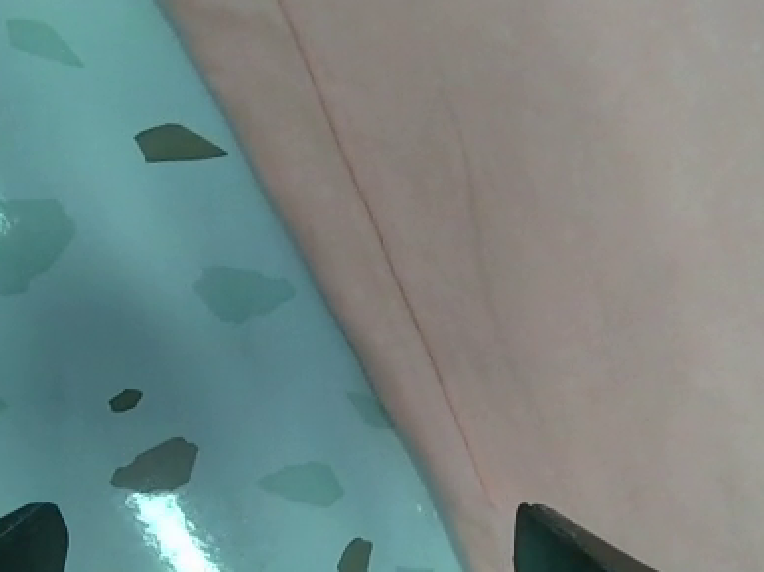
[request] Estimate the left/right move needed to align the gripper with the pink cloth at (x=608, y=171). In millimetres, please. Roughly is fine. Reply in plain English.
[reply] The off-center distance of the pink cloth at (x=608, y=171) from the gripper centerline is 75 millimetres right.
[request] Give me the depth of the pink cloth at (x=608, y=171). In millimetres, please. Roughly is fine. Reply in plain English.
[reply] From the viewpoint of this photo, the pink cloth at (x=608, y=171) is 181 millimetres away.
